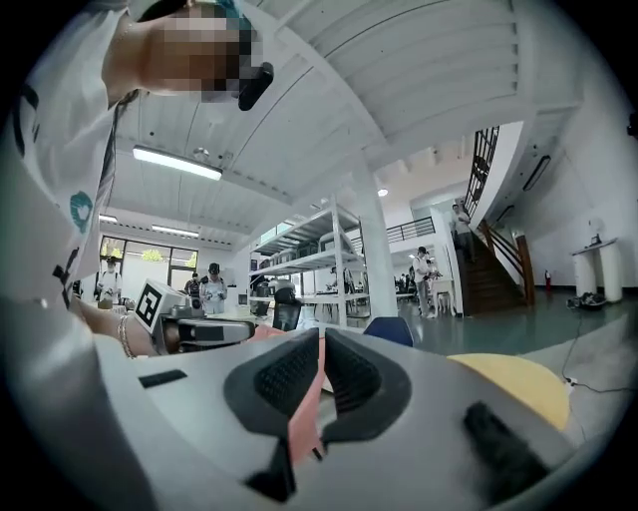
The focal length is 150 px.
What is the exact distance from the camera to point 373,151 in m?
1.721

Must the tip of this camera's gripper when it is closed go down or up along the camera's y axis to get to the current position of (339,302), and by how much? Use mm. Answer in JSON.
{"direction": "down", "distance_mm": 340}

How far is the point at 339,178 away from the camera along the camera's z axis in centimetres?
205.7

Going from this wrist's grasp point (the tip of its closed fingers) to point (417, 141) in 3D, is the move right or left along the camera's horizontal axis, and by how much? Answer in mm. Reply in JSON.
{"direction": "right", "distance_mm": 1129}

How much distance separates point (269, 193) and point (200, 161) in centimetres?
122.6

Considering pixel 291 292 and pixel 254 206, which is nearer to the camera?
pixel 291 292

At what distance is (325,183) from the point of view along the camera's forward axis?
2.204 meters

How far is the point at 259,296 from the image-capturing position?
2400 millimetres

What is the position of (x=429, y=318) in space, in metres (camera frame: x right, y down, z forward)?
(2.199, 1.317, 2.630)

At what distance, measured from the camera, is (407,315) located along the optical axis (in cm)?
320.5

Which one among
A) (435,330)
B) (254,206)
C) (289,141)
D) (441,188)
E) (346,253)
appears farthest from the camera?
(441,188)

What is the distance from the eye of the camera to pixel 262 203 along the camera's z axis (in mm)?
2946

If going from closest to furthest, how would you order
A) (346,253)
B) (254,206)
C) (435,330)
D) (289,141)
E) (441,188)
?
(346,253), (289,141), (435,330), (254,206), (441,188)

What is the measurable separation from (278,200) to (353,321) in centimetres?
237.0

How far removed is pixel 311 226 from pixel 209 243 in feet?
15.533

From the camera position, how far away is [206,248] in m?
4.457

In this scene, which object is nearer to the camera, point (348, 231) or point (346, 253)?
point (346, 253)

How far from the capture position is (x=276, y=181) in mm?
2380

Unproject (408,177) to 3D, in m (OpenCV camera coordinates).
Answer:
(4.250, -3.906, 6.492)

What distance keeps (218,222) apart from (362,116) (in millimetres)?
3868

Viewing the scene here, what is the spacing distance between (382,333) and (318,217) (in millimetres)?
1267

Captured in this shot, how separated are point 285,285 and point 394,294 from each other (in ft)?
5.063

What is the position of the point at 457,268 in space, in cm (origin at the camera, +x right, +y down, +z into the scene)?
(262.7, 26.7, 239.3)

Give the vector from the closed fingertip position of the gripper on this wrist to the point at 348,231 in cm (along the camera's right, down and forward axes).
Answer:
(35.1, -38.2, 191.2)

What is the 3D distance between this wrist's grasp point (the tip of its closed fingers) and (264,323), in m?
2.295

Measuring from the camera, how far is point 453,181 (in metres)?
5.173

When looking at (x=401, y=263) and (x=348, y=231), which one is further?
(x=401, y=263)
